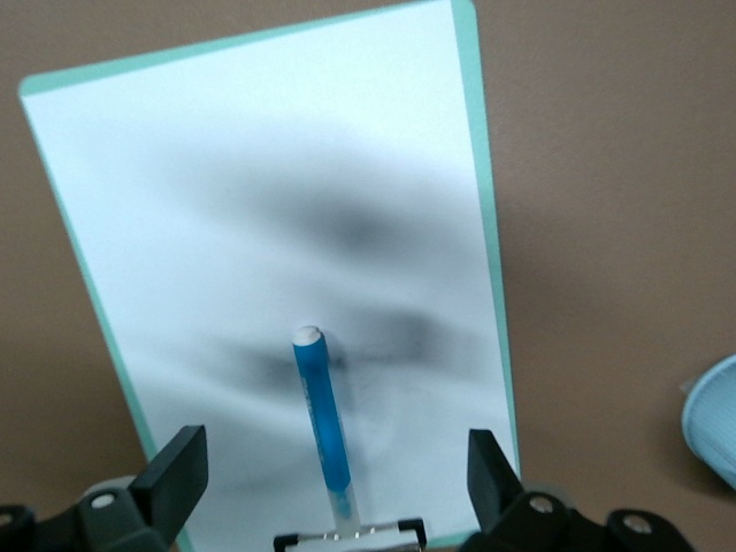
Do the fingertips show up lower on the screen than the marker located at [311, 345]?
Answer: yes
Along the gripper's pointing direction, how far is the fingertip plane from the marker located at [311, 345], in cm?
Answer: about 7.4 centimeters
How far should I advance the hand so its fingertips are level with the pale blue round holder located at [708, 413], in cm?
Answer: about 7.1 centimeters
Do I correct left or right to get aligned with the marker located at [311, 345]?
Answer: left
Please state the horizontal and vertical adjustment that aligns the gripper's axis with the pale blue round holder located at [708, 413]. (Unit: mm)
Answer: right 195 millimeters, then down 22 millimeters
